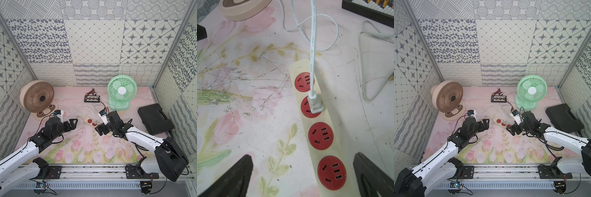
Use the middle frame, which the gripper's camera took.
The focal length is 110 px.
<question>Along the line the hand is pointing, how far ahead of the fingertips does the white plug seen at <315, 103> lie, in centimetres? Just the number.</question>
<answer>7.6</answer>
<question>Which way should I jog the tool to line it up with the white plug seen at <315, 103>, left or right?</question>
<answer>right</answer>
